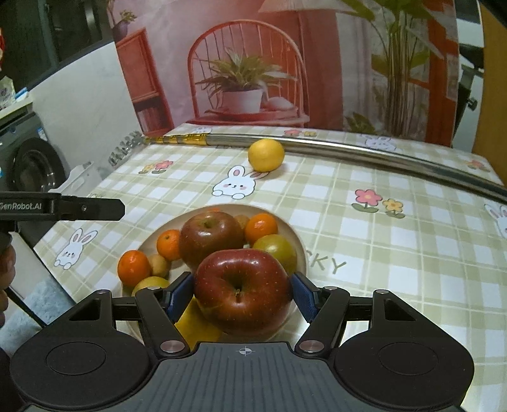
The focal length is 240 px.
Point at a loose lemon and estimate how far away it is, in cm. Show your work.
Position in the image: (266, 155)
Opposite edges: (247, 155), (284, 155)
Size in the image = 284 - 247 = 37 px
Real size ≈ 6.0 cm
Distance from the camera = focal length * real size / size in the image = 240 * 6.0 / 37 = 38.9 cm
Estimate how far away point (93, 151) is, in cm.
126.0
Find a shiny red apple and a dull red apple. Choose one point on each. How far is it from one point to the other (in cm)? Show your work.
Shiny red apple: pixel (242, 288), depth ≈ 12.7 cm
Dull red apple: pixel (210, 236), depth ≈ 21.8 cm
Difference across the image ≈ 3.8 cm
Depth difference = 21.8 - 12.7 = 9.1 cm
Distance = sqrt(difference across the image^2 + depth difference^2) = sqrt(3.8^2 + 9.1^2) = 9.9 cm
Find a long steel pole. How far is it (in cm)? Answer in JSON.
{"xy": [380, 155], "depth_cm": 34.3}
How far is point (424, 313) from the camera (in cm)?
16.6
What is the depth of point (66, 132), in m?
1.131
